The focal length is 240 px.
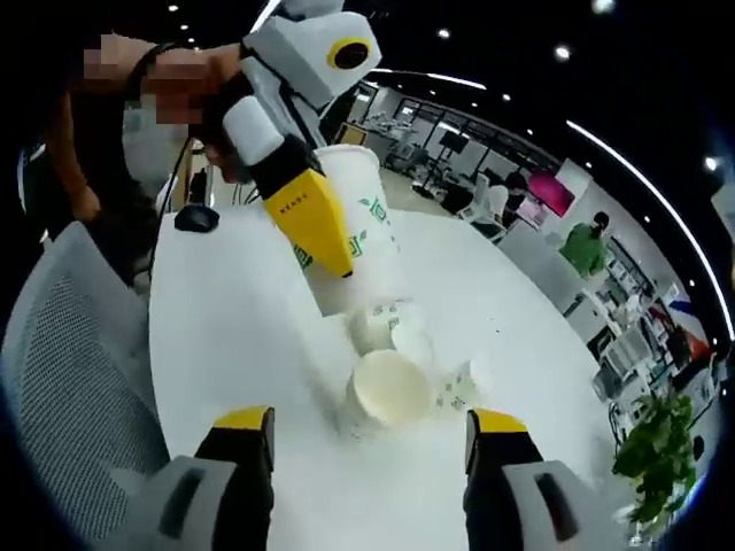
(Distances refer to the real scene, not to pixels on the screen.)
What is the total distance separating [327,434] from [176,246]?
388mm

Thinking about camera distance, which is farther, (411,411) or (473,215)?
(473,215)

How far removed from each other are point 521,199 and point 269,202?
10.116 feet

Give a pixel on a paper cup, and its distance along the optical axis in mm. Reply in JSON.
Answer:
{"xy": [356, 218], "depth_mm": 117}

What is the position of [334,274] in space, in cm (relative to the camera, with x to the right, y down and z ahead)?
(-1.6, -1.0, 11.7)

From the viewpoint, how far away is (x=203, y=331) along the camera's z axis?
0.25m

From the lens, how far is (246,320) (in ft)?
0.94

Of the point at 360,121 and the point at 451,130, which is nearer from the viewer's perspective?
the point at 451,130

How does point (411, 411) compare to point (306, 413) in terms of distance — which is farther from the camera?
point (306, 413)

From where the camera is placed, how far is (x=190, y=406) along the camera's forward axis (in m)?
0.18

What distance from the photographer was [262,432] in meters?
0.08

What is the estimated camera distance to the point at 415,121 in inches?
186.49

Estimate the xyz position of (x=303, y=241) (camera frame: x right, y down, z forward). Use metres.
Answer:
(-0.028, -0.024, 0.102)

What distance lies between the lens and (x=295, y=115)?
0.388ft

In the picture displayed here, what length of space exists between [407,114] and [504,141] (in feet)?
8.22

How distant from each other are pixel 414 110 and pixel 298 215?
6567 mm

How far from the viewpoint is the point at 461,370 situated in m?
0.27

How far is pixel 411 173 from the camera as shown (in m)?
4.79
